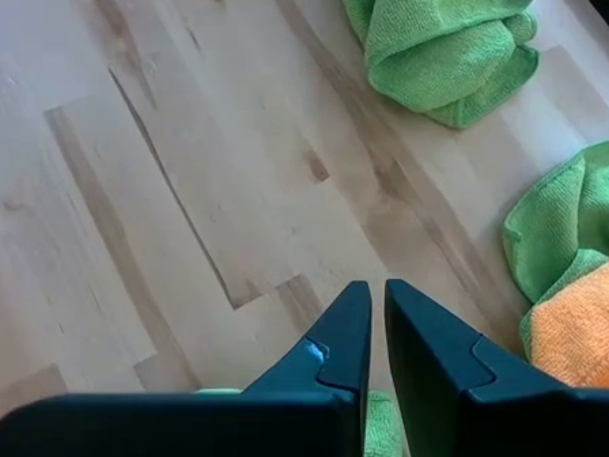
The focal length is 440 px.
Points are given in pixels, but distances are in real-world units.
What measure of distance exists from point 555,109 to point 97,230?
0.313m

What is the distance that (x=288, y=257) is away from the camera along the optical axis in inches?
10.07

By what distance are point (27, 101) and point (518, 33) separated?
0.315 metres

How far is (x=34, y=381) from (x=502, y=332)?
0.252 metres

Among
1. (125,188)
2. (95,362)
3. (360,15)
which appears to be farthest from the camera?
(360,15)

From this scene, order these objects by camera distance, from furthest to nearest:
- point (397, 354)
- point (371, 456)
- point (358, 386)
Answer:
point (371, 456) → point (397, 354) → point (358, 386)

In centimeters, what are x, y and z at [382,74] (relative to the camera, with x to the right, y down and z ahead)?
(4.9, -9.6, 27.0)

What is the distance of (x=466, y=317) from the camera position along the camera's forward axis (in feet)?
0.835

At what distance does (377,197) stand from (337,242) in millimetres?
39

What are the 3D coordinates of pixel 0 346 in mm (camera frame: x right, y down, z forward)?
(-149, 58, 230)

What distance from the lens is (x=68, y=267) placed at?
244 millimetres

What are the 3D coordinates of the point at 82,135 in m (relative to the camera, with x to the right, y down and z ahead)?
(-0.128, -0.054, 0.267)

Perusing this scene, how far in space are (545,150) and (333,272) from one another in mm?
176

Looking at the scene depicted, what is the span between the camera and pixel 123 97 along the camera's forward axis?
27.6cm

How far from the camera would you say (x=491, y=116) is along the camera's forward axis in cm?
29.7

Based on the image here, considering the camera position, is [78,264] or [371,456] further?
[78,264]

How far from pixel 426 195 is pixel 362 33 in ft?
0.381

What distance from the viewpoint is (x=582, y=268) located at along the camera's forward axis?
24.3 cm

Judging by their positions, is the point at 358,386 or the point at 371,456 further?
the point at 371,456

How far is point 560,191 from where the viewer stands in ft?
0.854

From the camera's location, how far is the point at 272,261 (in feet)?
0.835

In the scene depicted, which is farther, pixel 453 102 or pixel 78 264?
pixel 453 102

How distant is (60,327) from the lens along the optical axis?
9.25 inches
